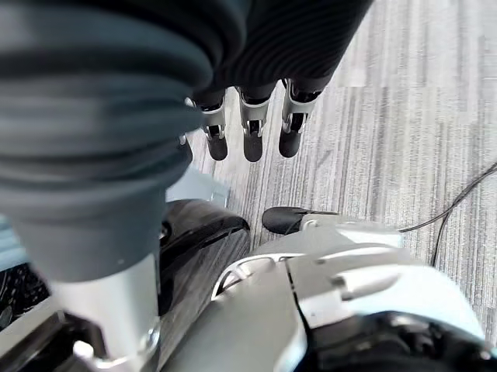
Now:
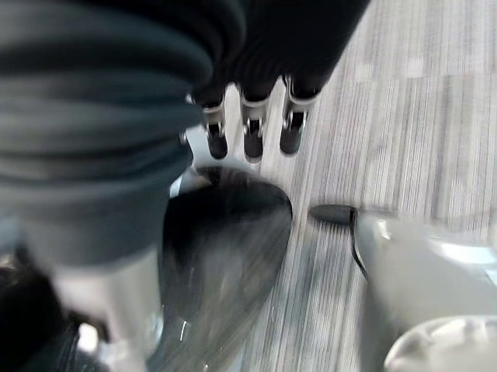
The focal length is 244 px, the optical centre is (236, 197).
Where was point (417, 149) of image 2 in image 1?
[358, 154]
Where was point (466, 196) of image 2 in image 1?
[398, 198]
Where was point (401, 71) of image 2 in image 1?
[346, 80]
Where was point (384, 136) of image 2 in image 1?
[331, 141]
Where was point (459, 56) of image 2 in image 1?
[395, 69]
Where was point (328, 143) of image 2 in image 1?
hidden
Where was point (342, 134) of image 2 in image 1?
hidden
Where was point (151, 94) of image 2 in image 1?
on the gripper
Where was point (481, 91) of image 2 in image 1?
[413, 103]
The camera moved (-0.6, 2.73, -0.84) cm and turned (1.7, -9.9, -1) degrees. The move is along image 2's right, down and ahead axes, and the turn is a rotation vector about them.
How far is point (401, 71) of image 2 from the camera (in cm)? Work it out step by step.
Match in image 1: (346, 80)
Lens distortion: small
Corrected for the turn = (346, 80) rotated by (-1.7, 9.9, 1) degrees = (402, 80)
Disparity in y = 80 - 71 = 9 px, too small to triangulate
Depth by eye ~ 57.0 cm
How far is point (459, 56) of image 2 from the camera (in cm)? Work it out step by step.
Match in image 1: (395, 69)
Lens distortion: small
Corrected for the turn = (395, 69) rotated by (-1.7, 9.9, 1) degrees = (463, 64)
Disparity in y = 64 - 56 = 8 px, too small to triangulate
Depth by eye ~ 53.0 cm
